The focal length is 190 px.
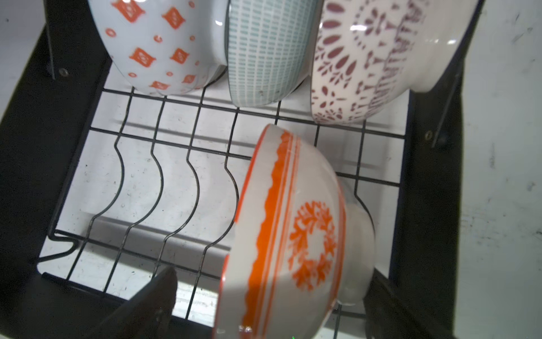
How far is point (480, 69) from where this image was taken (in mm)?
176

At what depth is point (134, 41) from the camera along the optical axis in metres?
0.097

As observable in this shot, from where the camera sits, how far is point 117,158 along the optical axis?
0.631ft

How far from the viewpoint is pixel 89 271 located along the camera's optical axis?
0.587 feet

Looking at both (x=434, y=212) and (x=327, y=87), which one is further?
(x=434, y=212)

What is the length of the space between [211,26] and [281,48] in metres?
0.048

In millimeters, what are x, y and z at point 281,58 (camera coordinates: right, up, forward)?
(6, 52, 97)

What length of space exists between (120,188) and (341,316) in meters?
0.226

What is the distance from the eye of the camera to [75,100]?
156mm

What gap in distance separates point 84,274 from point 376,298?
0.245 meters

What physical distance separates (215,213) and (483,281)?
0.730 feet

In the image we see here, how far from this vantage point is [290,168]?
72 mm

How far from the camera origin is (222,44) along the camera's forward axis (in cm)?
11.6

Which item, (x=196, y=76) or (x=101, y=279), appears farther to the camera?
(x=101, y=279)

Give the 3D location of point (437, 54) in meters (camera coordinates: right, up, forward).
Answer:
(0.075, 0.047, 0.084)

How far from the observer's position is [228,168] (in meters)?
0.177

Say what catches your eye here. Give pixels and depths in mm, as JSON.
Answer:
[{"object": "orange bowl", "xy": [293, 234], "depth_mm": 64}]

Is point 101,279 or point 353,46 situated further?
point 101,279
